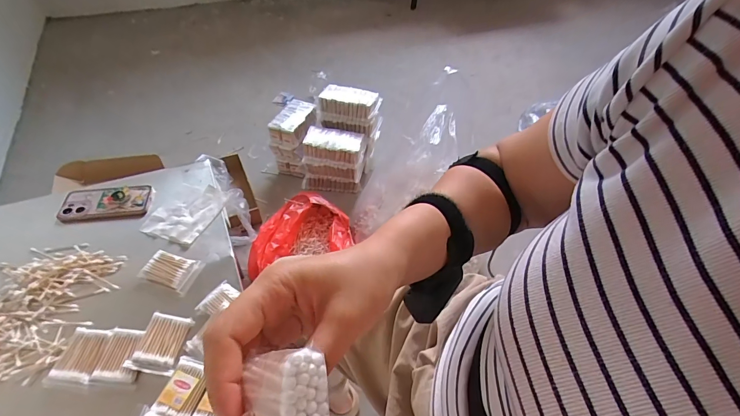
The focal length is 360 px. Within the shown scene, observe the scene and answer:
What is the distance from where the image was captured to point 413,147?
104.1cm

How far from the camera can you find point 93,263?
642 millimetres

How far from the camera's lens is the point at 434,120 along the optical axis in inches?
41.21

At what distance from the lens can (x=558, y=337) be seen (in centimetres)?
20.1

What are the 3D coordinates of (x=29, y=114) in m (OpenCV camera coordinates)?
(-1.483, -0.406, 1.575)

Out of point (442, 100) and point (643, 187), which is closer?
point (643, 187)

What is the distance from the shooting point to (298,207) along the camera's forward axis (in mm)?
1195

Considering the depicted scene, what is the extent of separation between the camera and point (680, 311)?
0.551ft

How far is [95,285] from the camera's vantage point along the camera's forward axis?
621 millimetres

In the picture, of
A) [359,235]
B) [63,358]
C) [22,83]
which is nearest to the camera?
[63,358]

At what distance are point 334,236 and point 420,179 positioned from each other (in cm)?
31.8

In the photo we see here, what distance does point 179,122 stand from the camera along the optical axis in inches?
65.70

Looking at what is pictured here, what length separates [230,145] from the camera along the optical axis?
61.26 inches

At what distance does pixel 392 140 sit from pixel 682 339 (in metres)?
1.390

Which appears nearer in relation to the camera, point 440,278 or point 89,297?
point 440,278

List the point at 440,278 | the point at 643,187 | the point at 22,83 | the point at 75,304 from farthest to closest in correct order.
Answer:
the point at 22,83
the point at 75,304
the point at 440,278
the point at 643,187

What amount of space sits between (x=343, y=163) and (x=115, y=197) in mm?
707

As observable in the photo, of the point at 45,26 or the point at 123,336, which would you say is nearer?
the point at 123,336

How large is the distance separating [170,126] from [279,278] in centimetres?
175.0

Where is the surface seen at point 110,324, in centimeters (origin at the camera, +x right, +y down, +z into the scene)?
(-40.9, 18.4, 57.0)

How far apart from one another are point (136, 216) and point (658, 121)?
0.828m

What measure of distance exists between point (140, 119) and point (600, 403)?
195.1 centimetres

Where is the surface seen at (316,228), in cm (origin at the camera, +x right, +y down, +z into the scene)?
(-18.2, 6.9, 122.4)
